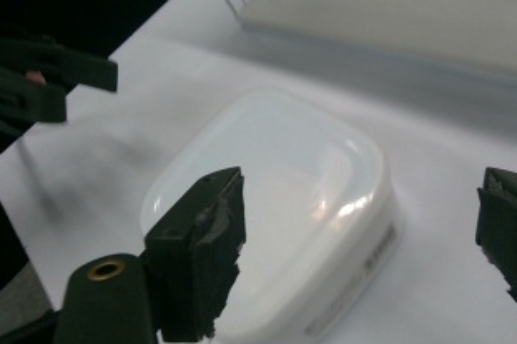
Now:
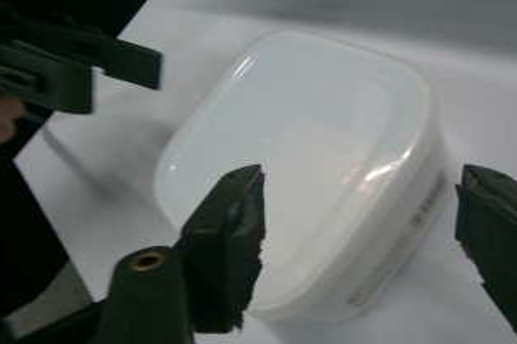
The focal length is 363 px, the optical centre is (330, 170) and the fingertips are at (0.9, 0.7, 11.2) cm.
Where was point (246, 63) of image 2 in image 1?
[235, 114]
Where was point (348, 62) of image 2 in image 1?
[321, 125]
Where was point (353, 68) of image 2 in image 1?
[325, 131]
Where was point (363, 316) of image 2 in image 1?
out of view
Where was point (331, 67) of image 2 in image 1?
[307, 127]
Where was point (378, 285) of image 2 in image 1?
[331, 318]
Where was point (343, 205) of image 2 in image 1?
[313, 240]
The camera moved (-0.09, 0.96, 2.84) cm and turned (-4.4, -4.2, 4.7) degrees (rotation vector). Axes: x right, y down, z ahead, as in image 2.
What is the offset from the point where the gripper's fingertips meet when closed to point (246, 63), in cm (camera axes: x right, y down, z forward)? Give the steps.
Match in image 1: (235, 114)
Lens distortion: small
Corrected for the turn = (235, 114) rotated by (4.4, 4.2, -4.7) degrees = (256, 93)
Shift in y = 93 - 63 = 30 px
Pixels from centre = 93 - 170 = -77 px
Depth = (focal length * move down - pixels from centre * move ahead) / shift = (363 * 0.96 - (-77) * 2.84) / 30 = (348.48 - (-218.68)) / 30 = 567.16 / 30 = 18.9 cm
Right of the camera = (x - centre x) * depth / focal length = (246 - 330) * 18.9 / 363 = -4.4 cm
Down from the camera = (y - centre y) * depth / focal length = (63 - 170) * 18.9 / 363 = -5.6 cm
From the fingertips = (right, down, depth) - fingertips = (-4.4, -5.6, 18.9) - (0.9, 0.7, 11.2) = (-5.3, -6.3, 7.7) cm
Would the fingertips close on that exact spot? no
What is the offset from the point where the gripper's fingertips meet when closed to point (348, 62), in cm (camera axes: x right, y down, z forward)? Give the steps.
Match in image 1: (321, 125)
Lens distortion: small
Corrected for the turn = (321, 125) rotated by (4.4, 4.2, -4.7) degrees = (343, 96)
Shift in y = 96 - 62 = 34 px
Pixels from centre = 96 - 170 = -74 px
Depth = (focal length * move down - pixels from centre * move ahead) / shift = (363 * 0.96 - (-74) * 2.84) / 34 = (348.48 - (-210.16)) / 34 = 558.64 / 34 = 16.4 cm
Right of the camera = (x - centre x) * depth / focal length = (348 - 330) * 16.4 / 363 = 0.8 cm
Down from the camera = (y - centre y) * depth / focal length = (62 - 170) * 16.4 / 363 = -4.9 cm
From the fingertips = (right, down, depth) - fingertips = (0.8, -4.9, 16.4) - (0.9, 0.7, 11.2) = (-0.1, -5.6, 5.2) cm
Would the fingertips close on that exact spot? no
